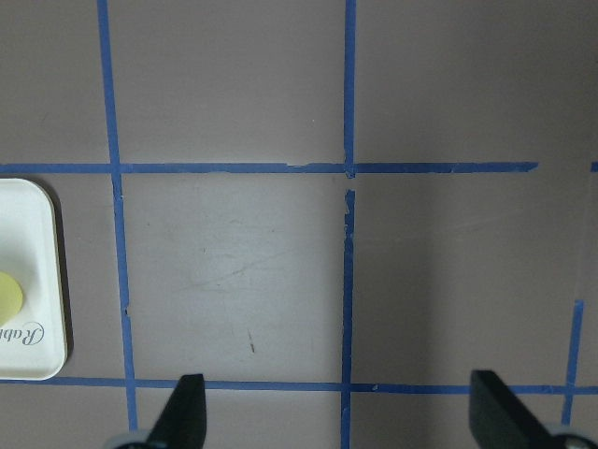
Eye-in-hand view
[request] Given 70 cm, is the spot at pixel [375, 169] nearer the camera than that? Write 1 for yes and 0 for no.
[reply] 1
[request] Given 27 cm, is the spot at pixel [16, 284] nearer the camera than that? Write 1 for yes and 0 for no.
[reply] 0
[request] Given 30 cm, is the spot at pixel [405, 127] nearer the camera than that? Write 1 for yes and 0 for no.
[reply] 0
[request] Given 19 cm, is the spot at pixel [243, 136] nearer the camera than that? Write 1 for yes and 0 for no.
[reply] 0
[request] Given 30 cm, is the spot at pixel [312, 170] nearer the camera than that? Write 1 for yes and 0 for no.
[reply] 0
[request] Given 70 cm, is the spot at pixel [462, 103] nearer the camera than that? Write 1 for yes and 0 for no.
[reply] 1
